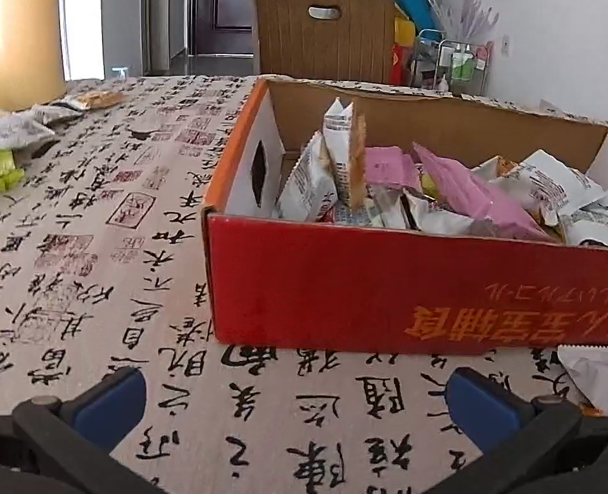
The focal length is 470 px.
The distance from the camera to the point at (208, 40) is 423 cm.
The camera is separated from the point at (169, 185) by 34 cm.
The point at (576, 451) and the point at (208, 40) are 473 cm apart.
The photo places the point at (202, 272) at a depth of 26 cm.
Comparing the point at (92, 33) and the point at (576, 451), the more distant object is the point at (92, 33).
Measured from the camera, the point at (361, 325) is 20 cm away.
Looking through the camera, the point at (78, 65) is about 238 cm away.
